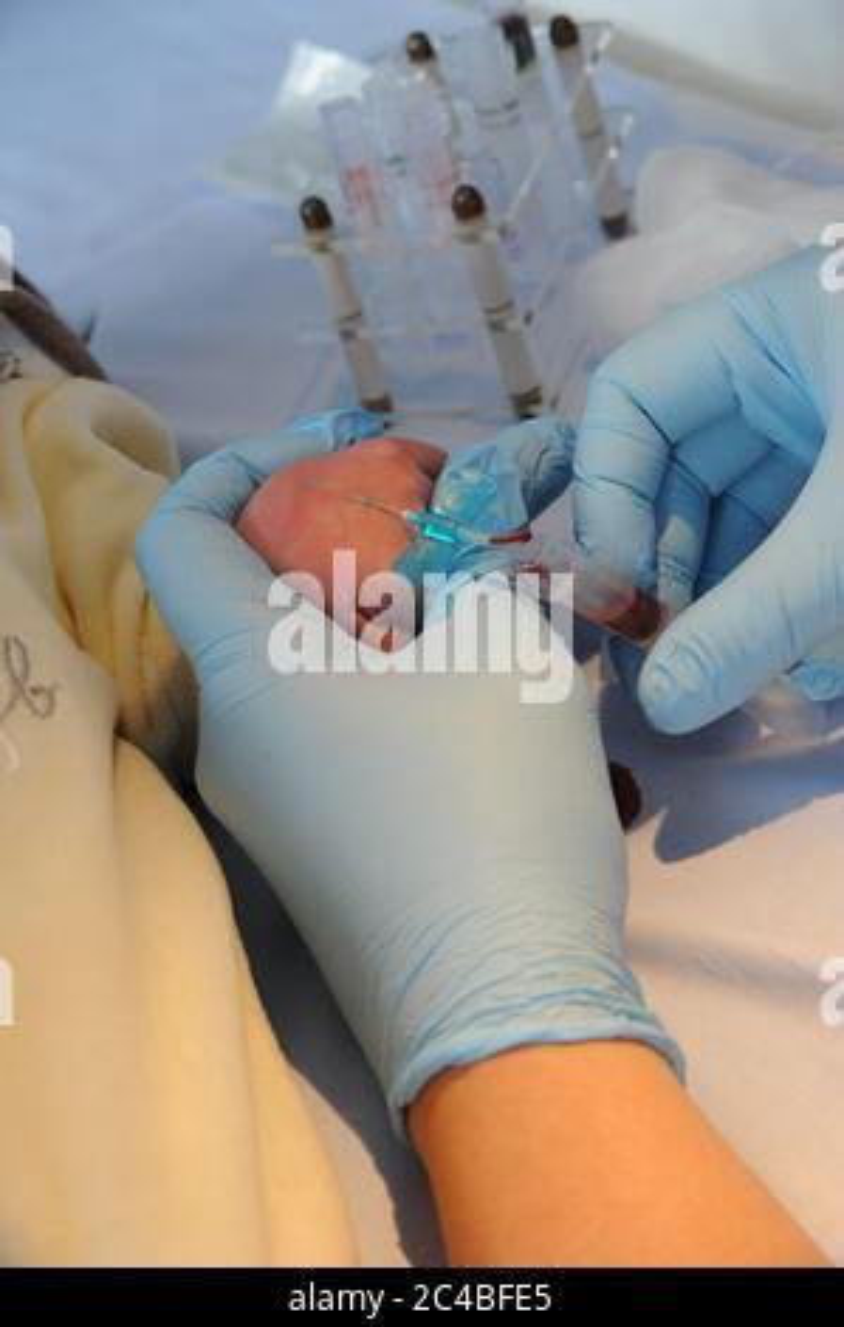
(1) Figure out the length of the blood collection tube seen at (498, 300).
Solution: 7.3 cm
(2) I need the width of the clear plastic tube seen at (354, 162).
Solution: 1.2 cm
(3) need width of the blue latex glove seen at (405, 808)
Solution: 8.1 cm
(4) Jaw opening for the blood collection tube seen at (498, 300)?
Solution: 1.0 cm
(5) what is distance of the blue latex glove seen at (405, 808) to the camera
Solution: 56.0 cm
